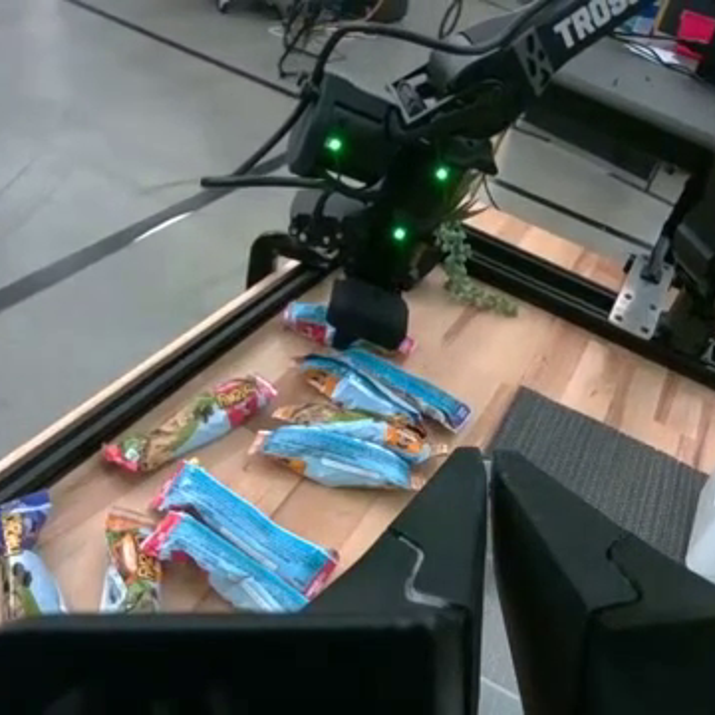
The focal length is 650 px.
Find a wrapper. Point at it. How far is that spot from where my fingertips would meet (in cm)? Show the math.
Where the fingertips would meet: at (488, 475), depth: about 11.0 cm
Wrapper: at (227, 406), depth: about 48.5 cm
Forward = object depth - fingertip depth = 48.5 - 11.0 = 37.5 cm
Right of the fingertips: about -16.2 cm
Down from the fingertips: about 1.3 cm
Total distance = sqrt(forward^2 + right^2 + down^2) = sqrt(37.5^2 + (-16.2)^2 + 1.3^2) = 40.9 cm
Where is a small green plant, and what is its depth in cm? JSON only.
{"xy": [465, 288], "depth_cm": 69.9}
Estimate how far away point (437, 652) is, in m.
0.035
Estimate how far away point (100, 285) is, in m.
1.848
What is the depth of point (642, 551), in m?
0.069
